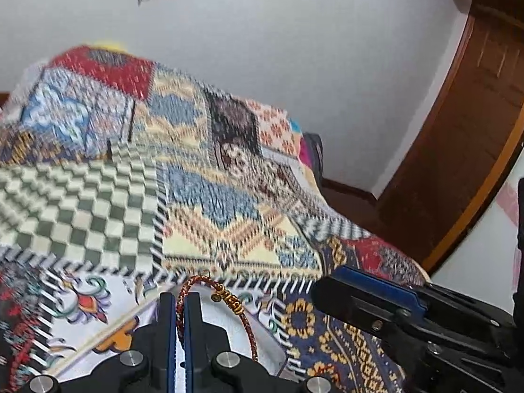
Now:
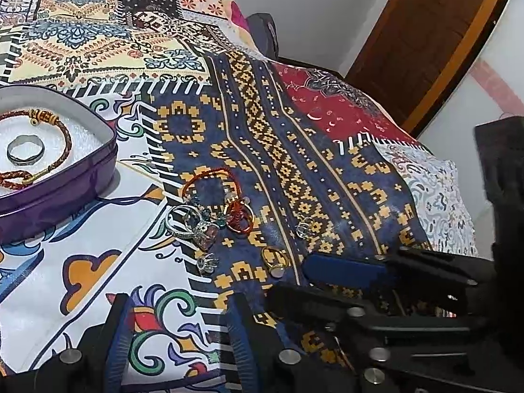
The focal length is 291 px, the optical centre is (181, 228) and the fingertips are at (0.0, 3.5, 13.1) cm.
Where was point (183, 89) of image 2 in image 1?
[305, 288]
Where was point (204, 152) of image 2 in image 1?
[317, 346]
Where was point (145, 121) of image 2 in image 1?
[276, 316]
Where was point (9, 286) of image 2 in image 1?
out of view
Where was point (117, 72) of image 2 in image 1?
[260, 269]
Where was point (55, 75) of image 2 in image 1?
[209, 260]
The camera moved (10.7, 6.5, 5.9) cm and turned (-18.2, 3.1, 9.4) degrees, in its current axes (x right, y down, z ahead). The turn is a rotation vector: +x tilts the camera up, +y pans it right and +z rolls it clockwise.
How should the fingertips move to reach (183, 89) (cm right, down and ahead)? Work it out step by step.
Match in image 1: (305, 288)
Lens distortion: too large to triangulate
Estimated depth ~ 21.4 cm
Right of the camera ~ 0.2 cm
Down from the camera ~ -11.2 cm
Offset = (right, down, depth) - fingertips = (0.2, -11.2, 21.4) - (0.0, 3.5, 13.1) = (0.2, -14.7, 8.3) cm
Would the fingertips close on that exact spot? no
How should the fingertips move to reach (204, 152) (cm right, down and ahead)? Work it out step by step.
Match in image 1: (317, 346)
Lens distortion: too large to triangulate
Estimated depth ~ 20.3 cm
Right of the camera ~ 1.7 cm
Down from the camera ~ -5.5 cm
Offset = (right, down, depth) - fingertips = (1.7, -5.5, 20.3) - (0.0, 3.5, 13.1) = (1.7, -9.0, 7.2) cm
Would the fingertips close on that exact spot? no
